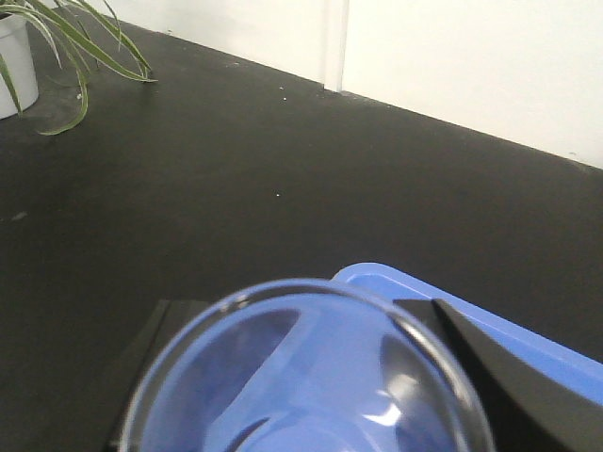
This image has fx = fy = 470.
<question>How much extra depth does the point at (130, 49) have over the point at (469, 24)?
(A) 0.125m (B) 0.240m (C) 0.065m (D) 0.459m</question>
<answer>A</answer>
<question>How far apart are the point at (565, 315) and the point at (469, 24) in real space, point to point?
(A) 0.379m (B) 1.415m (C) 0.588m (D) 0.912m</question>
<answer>A</answer>
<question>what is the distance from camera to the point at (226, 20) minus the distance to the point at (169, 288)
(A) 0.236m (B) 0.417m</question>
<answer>B</answer>
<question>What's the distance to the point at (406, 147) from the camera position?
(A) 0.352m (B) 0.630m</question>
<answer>B</answer>
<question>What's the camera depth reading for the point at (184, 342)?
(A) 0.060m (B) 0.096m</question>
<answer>B</answer>
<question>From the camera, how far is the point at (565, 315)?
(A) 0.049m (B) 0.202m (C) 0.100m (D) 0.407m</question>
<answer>D</answer>
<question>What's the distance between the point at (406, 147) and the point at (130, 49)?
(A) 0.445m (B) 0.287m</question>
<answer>A</answer>
